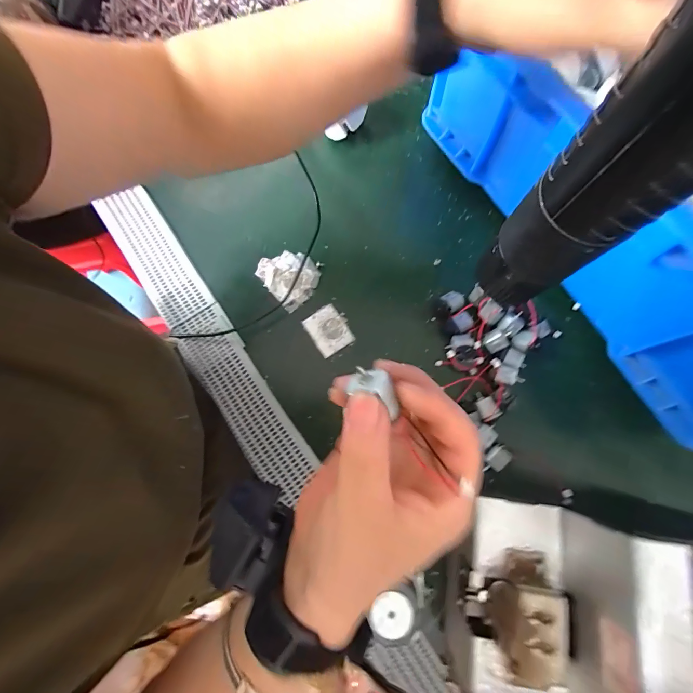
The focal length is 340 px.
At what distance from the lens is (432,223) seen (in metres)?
0.37

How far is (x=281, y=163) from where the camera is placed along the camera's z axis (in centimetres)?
47.8

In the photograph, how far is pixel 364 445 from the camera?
128mm

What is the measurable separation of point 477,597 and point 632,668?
0.277 ft

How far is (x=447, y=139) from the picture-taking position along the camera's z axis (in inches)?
13.91

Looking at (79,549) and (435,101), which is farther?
(435,101)

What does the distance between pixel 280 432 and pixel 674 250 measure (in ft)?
1.06

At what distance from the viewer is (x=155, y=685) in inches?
8.32

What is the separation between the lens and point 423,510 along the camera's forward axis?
0.464 feet

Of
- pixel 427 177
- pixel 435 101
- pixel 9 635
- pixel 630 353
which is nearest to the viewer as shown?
pixel 9 635

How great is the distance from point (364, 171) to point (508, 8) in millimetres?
235

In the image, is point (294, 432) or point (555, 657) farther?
point (294, 432)

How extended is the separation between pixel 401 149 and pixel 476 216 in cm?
12.0

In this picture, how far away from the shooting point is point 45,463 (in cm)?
16.2

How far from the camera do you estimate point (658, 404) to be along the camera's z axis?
27.9 cm

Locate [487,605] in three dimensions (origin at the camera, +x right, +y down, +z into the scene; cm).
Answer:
(9.3, 17.0, 22.1)

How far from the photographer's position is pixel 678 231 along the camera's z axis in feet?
0.65

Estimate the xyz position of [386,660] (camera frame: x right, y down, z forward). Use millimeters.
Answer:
(33, 257, 275)

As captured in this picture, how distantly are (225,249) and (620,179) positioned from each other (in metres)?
0.56

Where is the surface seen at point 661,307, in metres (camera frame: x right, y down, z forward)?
(0.226, -0.028, 0.242)

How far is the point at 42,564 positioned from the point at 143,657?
13.18 inches

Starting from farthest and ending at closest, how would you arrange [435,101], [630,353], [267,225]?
[267,225], [435,101], [630,353]
